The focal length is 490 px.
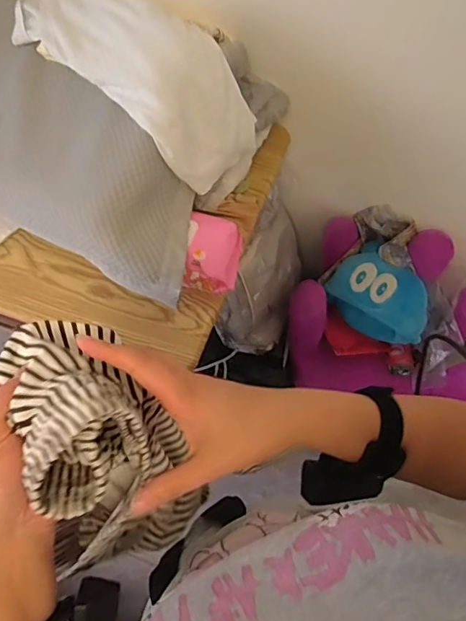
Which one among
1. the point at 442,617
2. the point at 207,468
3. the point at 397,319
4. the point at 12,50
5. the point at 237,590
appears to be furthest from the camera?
the point at 397,319

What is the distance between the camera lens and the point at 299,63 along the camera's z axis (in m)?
1.08

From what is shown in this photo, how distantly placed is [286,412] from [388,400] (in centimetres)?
8.7

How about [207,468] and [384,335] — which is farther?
[384,335]

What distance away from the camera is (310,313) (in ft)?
3.95

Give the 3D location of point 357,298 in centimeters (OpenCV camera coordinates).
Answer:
(29.8, -2.9, 115.6)

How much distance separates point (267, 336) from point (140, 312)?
18.24 inches

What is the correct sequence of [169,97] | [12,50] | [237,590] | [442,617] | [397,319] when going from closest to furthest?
[442,617] → [237,590] → [169,97] → [12,50] → [397,319]

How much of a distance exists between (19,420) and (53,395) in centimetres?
3.0

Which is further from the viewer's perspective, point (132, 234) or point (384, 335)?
point (384, 335)

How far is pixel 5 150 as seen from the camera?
0.80 meters

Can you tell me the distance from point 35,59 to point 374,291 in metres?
0.83

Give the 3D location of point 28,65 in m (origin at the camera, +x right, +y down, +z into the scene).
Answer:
(-0.337, -0.404, 0.802)

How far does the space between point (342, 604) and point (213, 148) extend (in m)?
0.70

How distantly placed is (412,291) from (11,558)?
1.04m

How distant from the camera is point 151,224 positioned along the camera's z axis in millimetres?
775

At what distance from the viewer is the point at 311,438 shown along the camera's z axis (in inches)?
14.63

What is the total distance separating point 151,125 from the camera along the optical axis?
73.2 centimetres

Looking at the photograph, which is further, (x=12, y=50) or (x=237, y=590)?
(x=12, y=50)

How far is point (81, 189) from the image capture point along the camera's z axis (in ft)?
2.48

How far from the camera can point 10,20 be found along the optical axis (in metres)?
0.82

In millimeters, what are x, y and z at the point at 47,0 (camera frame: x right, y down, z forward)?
(-307, -514, 797)

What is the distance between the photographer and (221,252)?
809 millimetres
